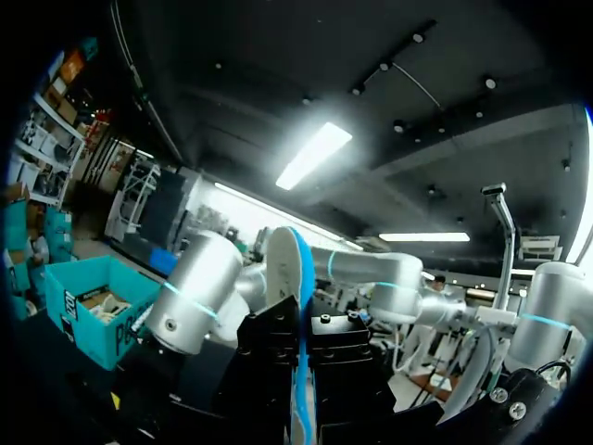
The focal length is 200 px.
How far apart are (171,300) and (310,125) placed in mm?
2603

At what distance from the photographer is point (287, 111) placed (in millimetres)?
2226

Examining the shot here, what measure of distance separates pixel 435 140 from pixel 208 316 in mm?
2269

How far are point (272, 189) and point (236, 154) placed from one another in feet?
3.901

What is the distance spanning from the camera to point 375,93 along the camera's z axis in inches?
60.96

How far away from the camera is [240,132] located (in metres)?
2.881

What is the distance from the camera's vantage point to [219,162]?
412.6cm

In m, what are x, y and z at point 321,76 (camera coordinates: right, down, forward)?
(0.200, -1.576, 1.589)

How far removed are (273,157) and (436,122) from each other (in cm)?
263.9

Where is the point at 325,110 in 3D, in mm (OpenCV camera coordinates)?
(285, -1401, 2038)

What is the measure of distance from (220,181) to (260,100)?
245.9 centimetres

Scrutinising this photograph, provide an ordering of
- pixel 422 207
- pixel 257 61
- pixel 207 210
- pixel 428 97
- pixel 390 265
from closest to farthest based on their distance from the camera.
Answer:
1. pixel 390 265
2. pixel 428 97
3. pixel 257 61
4. pixel 422 207
5. pixel 207 210

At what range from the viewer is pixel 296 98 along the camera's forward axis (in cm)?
198.5

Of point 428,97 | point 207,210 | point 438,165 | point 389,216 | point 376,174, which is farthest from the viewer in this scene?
point 207,210

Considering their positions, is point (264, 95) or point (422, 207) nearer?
point (264, 95)

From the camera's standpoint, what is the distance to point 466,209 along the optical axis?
2.430 meters

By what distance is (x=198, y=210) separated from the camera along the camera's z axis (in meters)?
4.135

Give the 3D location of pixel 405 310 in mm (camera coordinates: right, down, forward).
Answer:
(275, 219, 437)

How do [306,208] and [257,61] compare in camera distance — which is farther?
[306,208]

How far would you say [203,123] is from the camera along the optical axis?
2.876 m

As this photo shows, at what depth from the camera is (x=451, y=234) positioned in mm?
3050

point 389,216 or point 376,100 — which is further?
point 389,216

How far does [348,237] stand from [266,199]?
2.108m
